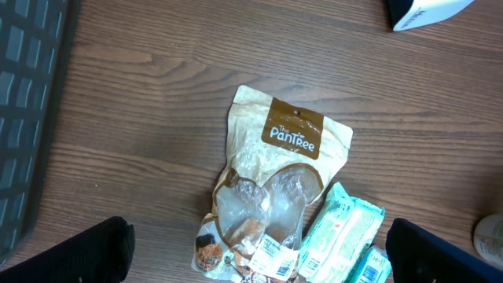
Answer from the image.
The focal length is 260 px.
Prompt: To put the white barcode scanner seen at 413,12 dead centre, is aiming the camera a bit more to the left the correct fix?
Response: No

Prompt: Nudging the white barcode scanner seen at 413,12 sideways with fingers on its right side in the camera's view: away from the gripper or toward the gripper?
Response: Toward the gripper

